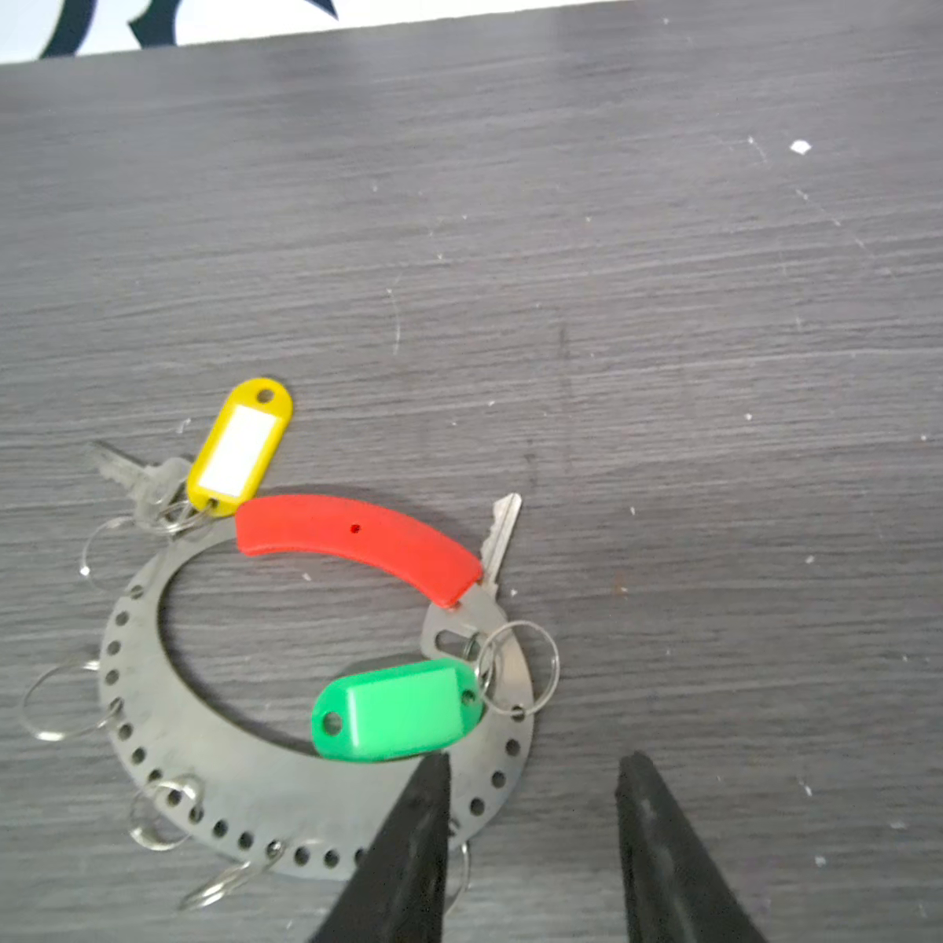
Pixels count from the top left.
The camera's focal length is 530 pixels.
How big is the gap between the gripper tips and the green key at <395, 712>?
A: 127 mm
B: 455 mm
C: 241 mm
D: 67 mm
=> D
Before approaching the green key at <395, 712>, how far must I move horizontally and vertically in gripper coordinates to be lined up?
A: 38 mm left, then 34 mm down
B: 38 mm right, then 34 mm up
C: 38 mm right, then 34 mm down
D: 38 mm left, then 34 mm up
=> A
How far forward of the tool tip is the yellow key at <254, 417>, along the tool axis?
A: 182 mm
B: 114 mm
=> B
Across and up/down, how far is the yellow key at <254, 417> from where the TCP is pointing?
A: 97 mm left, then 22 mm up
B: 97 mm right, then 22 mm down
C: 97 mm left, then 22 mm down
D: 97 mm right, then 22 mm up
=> A
